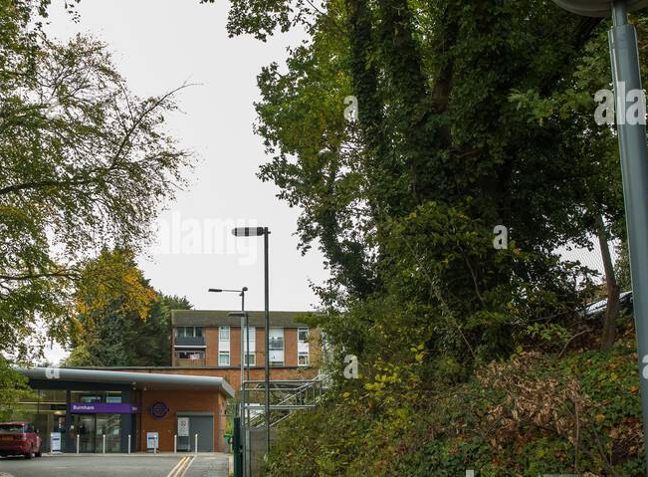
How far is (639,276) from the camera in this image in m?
4.26

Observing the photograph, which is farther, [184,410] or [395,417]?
[184,410]

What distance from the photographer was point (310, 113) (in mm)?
18189

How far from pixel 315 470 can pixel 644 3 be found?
27.0ft

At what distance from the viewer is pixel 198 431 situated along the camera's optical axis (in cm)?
5206

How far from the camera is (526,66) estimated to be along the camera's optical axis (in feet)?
35.1

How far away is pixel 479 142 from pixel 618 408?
4779mm

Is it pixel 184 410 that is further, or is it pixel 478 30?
pixel 184 410

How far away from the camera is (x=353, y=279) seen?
1672 cm

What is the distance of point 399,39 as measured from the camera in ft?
38.3

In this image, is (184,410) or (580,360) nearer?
(580,360)

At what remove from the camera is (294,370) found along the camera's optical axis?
56.1m

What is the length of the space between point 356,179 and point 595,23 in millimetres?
4063

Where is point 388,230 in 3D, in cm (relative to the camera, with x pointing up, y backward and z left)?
(10, -1094, -92)

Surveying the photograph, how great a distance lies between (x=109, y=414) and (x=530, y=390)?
46.3 meters

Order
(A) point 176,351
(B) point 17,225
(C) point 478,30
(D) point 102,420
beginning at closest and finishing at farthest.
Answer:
(C) point 478,30, (B) point 17,225, (D) point 102,420, (A) point 176,351

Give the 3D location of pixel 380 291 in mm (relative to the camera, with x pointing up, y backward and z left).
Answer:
(-1145, -15435, -1144)

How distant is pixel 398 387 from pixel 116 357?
62.1m

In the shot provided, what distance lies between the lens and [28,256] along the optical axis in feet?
72.6

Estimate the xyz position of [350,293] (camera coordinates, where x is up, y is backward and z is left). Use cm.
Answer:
(-127, -1649, -56)

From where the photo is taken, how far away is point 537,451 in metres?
6.34

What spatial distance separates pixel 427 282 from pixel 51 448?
4297 centimetres

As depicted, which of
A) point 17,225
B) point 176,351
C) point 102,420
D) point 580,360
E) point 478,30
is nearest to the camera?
point 580,360
